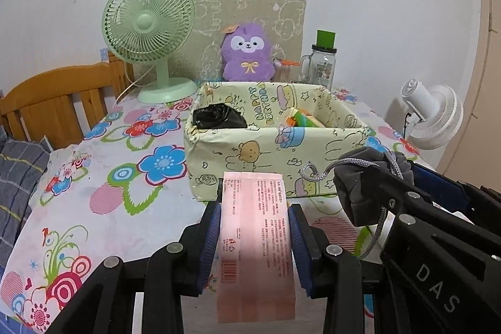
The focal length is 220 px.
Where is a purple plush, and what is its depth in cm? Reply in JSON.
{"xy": [248, 54], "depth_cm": 53.1}
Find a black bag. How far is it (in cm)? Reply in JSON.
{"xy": [219, 118], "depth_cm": 19.8}
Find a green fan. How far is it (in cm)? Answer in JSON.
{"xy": [148, 26], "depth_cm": 35.7}
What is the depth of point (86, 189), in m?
0.247
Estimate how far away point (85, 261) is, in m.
0.160
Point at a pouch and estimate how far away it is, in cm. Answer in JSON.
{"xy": [350, 192], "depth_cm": 12.8}
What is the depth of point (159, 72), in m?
0.517
